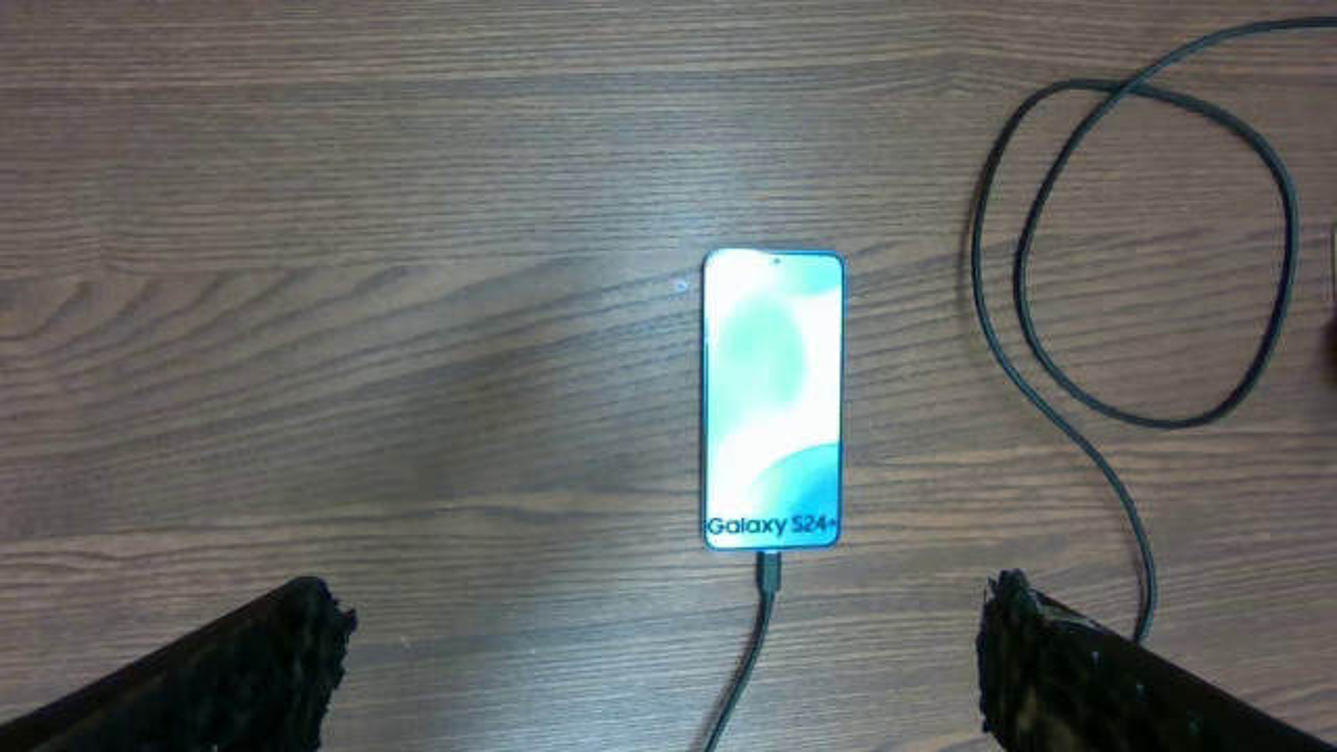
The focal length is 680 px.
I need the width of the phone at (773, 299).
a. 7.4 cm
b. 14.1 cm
a
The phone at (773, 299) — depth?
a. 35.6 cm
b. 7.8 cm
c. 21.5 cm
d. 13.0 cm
a
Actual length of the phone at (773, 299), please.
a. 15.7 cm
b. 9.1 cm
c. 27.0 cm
a
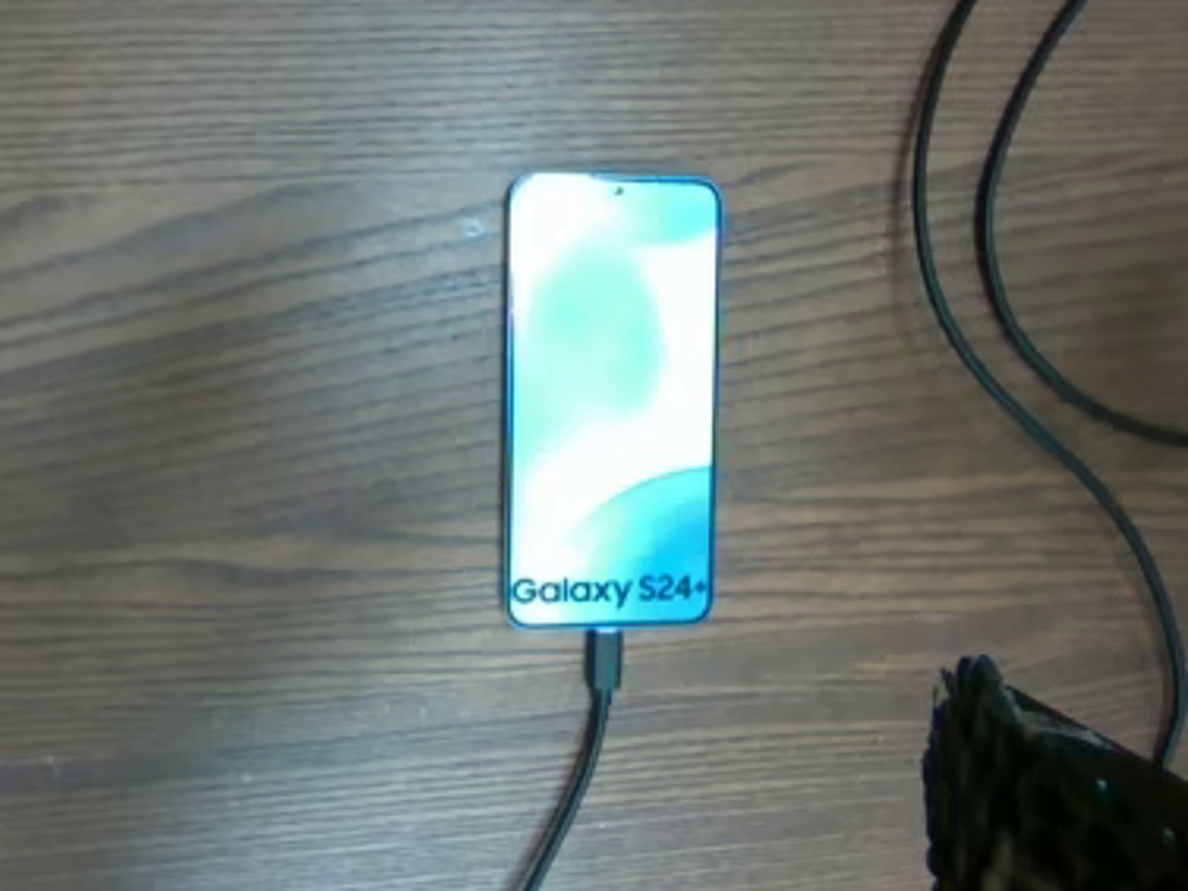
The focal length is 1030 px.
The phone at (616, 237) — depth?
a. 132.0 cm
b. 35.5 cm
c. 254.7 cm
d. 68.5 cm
b
